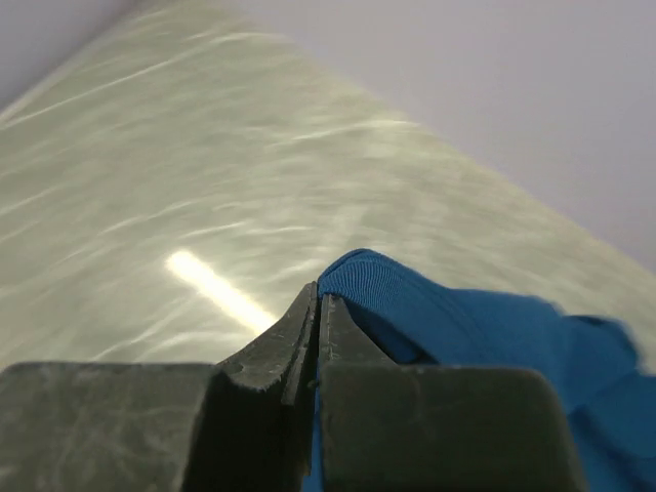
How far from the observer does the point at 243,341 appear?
477 mm

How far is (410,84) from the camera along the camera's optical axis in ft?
1.775

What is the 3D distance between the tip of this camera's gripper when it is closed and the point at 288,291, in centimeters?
36.1

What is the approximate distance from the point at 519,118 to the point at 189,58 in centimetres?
49.2

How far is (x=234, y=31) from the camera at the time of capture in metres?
0.647

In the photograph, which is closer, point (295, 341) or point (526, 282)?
point (295, 341)

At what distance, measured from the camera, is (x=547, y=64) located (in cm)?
41.6

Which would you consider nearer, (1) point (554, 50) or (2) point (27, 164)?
(1) point (554, 50)

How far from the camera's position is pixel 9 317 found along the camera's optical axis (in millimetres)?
464

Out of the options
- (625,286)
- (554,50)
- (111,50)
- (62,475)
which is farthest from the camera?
(111,50)

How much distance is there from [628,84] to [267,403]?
0.484 m

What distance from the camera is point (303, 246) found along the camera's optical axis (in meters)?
0.527

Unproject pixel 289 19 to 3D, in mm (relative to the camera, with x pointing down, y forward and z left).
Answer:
(-319, 570, 67)

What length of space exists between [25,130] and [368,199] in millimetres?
487

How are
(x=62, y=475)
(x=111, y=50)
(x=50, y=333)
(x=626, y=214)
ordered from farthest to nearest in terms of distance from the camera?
(x=111, y=50) → (x=626, y=214) → (x=50, y=333) → (x=62, y=475)

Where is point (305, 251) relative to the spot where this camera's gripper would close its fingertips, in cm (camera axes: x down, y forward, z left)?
(-0.8, 37.6, 3.4)

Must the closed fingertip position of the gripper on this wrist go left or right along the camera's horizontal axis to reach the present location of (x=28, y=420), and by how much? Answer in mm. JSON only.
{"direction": "left", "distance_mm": 19}

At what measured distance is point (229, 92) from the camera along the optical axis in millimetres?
607

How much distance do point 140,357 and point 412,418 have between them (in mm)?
501

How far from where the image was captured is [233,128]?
0.584 metres

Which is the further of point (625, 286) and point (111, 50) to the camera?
point (111, 50)

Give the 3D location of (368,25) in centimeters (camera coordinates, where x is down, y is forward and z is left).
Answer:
(-27.5, 50.2, -4.0)

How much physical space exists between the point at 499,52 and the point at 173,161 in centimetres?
43.2

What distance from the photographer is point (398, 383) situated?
33 mm

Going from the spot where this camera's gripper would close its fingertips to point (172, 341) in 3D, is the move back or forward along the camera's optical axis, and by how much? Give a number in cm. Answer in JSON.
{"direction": "forward", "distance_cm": 32.1}

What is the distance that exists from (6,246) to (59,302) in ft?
0.346

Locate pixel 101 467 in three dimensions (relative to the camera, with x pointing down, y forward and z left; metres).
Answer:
(0.016, 0.029, 0.017)
